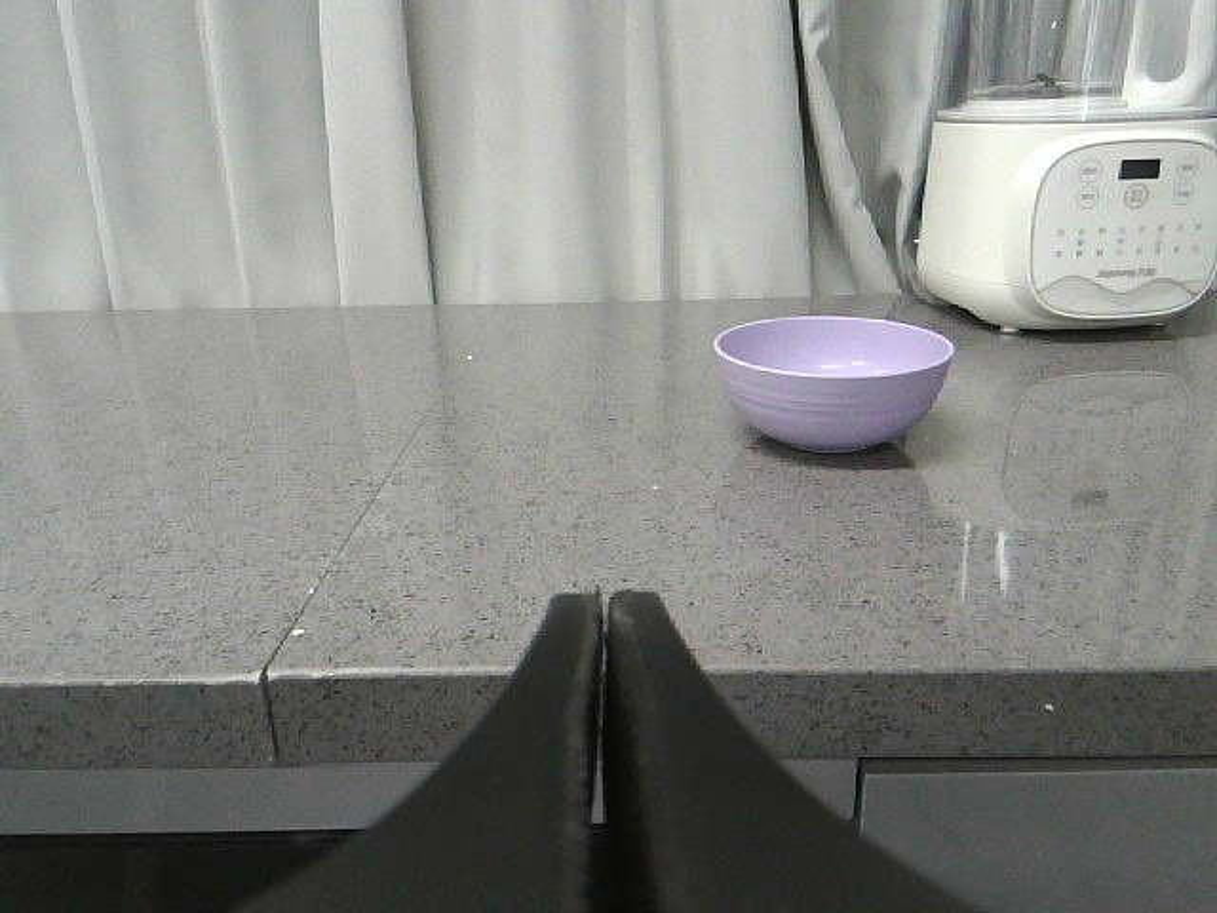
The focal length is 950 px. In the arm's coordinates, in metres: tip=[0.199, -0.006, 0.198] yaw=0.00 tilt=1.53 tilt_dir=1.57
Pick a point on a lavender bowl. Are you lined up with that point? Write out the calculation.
Lavender bowl: pixel (826, 385)
Going straight down, the gripper lands: below the image
Offset right in the image ~ 0.123 m
Offset up in the image ~ 0.361 m
Image right, in the arm's axes = (cos(yaw), sin(yaw)) = (cos(0.00), sin(0.00)) = (1.000, 0.000)
Image up, in the arm's axes = (-sin(yaw), cos(yaw)) = (0.000, 1.000)
Move = offset right * image right + offset up * image up = 0.123 * (1.000, 0.000) + 0.361 * (0.000, 1.000) = (0.123, 0.361) m
New position = tip + move = (0.199, -0.006) + (0.123, 0.361) = (0.322, 0.355) m
Distance to move = sqrt(0.123**2 + 0.361**2) = 0.381 m
Lined up (within 0.02 m)? 0.381 >= 0.02, so no
